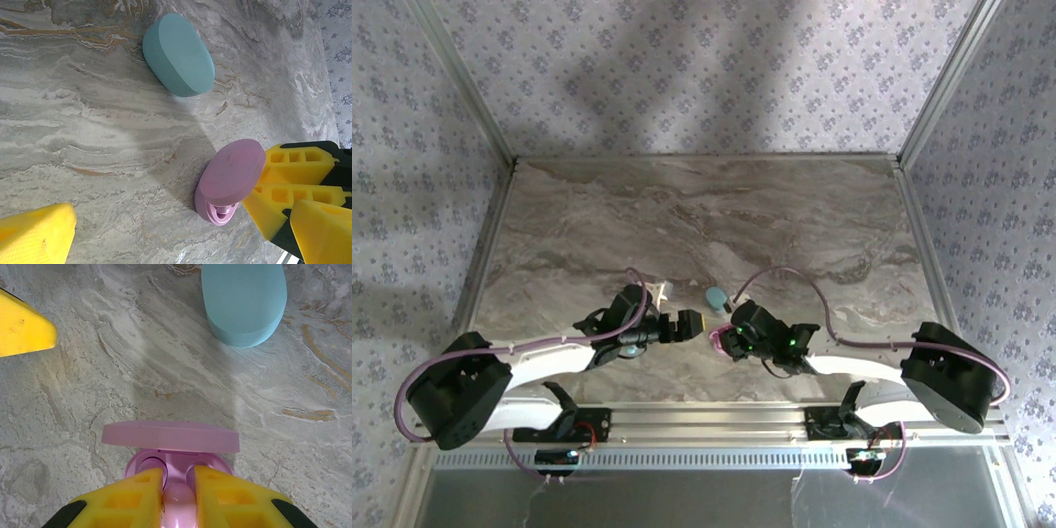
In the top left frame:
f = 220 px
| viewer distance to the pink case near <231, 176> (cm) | 14.4 |
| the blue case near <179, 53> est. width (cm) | 4.3 |
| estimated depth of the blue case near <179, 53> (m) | 0.141 |
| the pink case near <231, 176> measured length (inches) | 2.8 |
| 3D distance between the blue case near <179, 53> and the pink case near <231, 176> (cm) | 8.8 |
